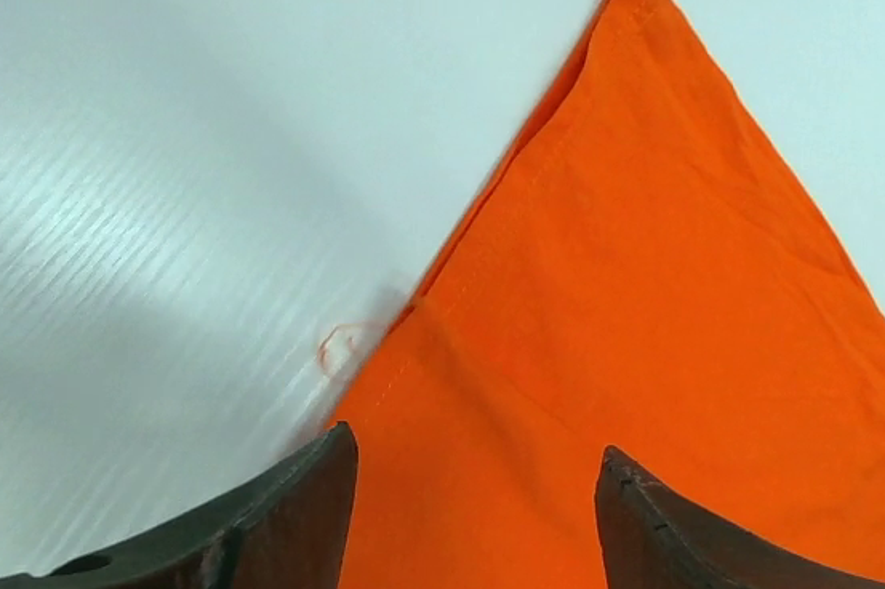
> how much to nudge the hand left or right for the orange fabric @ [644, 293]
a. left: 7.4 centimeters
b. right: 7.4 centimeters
b
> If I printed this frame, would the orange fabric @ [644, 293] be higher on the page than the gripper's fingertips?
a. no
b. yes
b
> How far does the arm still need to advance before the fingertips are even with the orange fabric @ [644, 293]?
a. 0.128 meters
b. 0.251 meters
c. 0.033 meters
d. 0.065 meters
a
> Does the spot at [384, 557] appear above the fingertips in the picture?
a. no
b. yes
a
